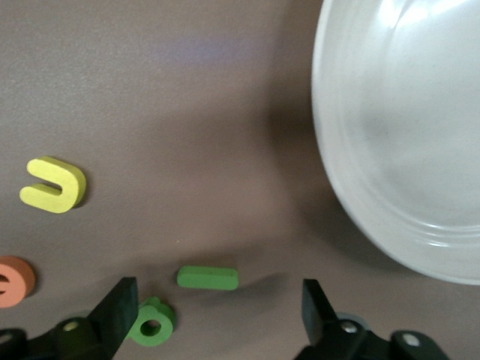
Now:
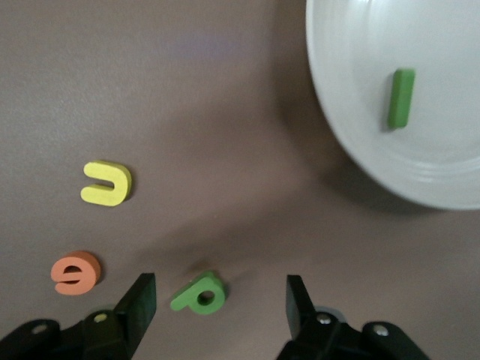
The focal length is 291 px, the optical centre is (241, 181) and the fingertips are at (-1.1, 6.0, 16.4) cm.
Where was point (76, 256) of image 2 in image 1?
[5, 263]
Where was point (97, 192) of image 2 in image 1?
[41, 194]
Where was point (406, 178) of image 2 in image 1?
[399, 236]
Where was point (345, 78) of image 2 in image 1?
[350, 111]
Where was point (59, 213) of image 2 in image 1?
out of view
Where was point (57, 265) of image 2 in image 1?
out of view
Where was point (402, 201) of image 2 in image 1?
[389, 257]
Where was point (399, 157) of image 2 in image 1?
[396, 210]
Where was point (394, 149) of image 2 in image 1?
[393, 201]
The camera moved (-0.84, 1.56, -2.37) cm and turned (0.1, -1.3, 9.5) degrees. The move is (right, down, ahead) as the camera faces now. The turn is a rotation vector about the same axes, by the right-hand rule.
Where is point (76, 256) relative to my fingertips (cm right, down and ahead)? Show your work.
In image 1: (5, 263)
Lens distortion: small
Corrected for the turn = (5, 263) rotated by (-0.1, 1.3, -9.5) degrees = (32, 299)
Disparity in x = 32 − 76 = -44 px
Pixels from centre = 32 − 241 = -209 px
Depth = (focal length × move right − pixels from centre × move ahead) ÷ disparity = (291 × (-0.84) − (-209) × (-2.37)) ÷ (-44) = (-244.44 − 495.33) ÷ (-44) = -739.77 ÷ (-44) = 16.8 cm
Right of the camera ≈ -9.7 cm
Down from the camera ≈ 4.4 cm
Offset = (right, down, depth) − fingertips = (-9.7, 4.4, 16.8) − (-1.1, 6.0, 16.4) = (-8.6, -1.6, 0.4) cm
Would closing now pinch that exact spot? no
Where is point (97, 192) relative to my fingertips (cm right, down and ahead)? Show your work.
In image 1: (41, 194)
Lens distortion: small
Corrected for the turn = (41, 194) rotated by (-0.1, 1.3, -9.5) degrees = (55, 226)
Disparity in x = 55 − 97 = -42 px
Pixels from centre = 55 − 241 = -186 px
Depth = (focal length × move right − pixels from centre × move ahead) ÷ disparity = (291 × (-0.84) − (-186) × (-2.37)) ÷ (-42) = (-244.44 − 440.82) ÷ (-42) = -685.26 ÷ (-42) = 16.3 cm
Right of the camera = (x − centre x) × depth ÷ focal length = (97 − 241) × 16.3 ÷ 291 = -8.1 cm
Down from the camera = (y − centre y) × depth ÷ focal length = (192 − 181) × 16.3 ÷ 291 = 0.6 cm
Offset = (right, down, depth) − fingertips = (-8.1, 0.6, 16.3) − (-1.1, 6.0, 16.4) = (-7.0, -5.4, -0.1) cm
Would closing now pinch that exact spot? no
